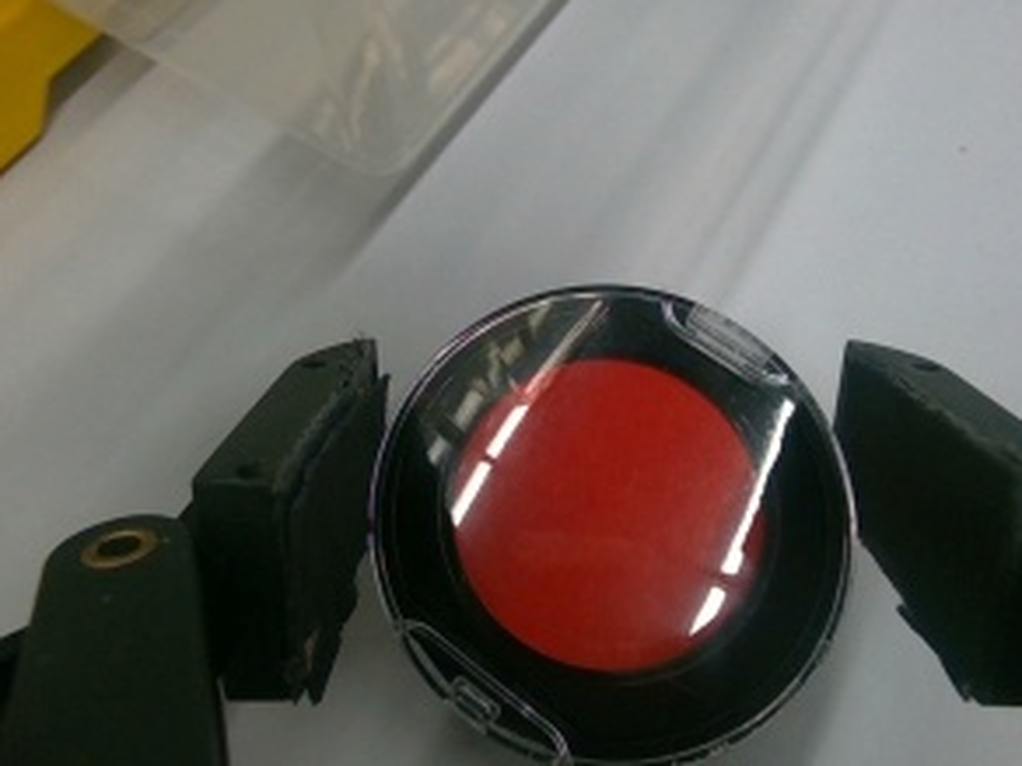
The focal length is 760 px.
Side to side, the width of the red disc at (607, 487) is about 0.034 m.
